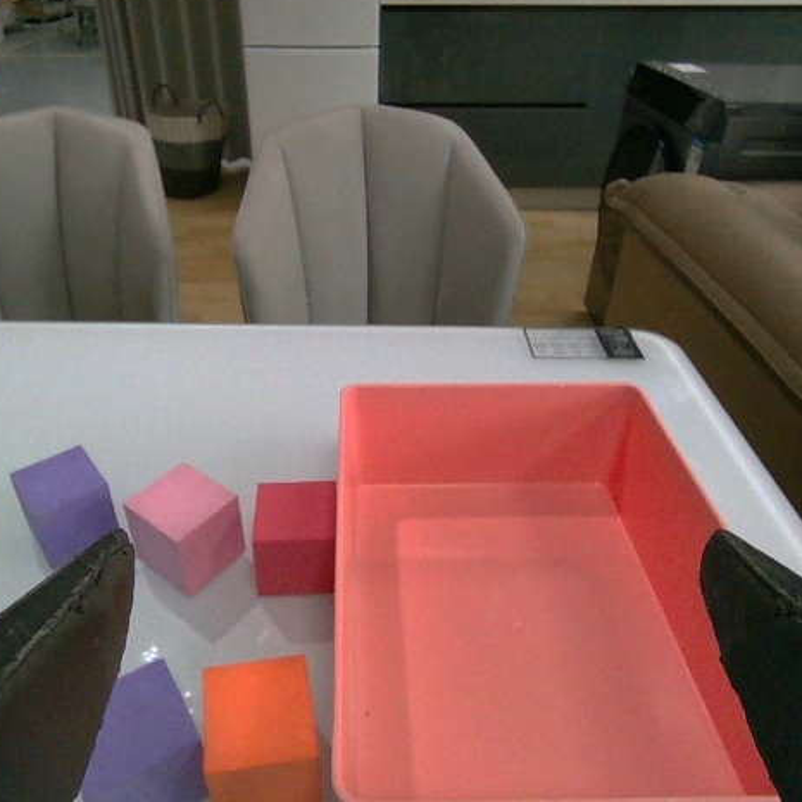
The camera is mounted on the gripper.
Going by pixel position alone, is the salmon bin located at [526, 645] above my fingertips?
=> No.
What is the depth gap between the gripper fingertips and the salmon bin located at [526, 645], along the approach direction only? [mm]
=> 259 mm.
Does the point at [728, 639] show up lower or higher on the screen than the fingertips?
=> Lower.
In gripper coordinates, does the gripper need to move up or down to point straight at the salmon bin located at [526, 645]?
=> Down.
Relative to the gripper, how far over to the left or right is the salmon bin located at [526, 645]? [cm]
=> 11.0 cm to the right.
